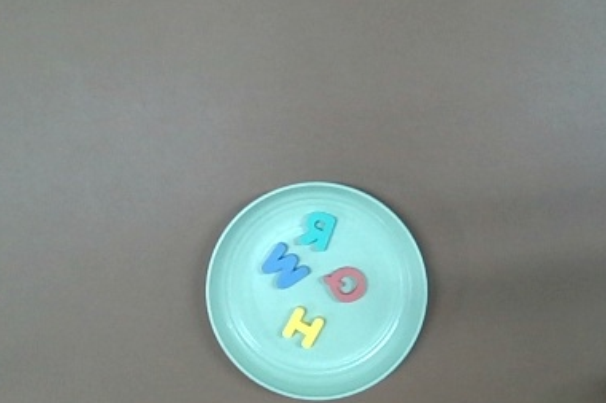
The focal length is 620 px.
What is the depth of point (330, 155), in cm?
57.6
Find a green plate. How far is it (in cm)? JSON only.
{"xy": [270, 269], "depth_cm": 57.6}
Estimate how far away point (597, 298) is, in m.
0.585
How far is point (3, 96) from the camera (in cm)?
57.4
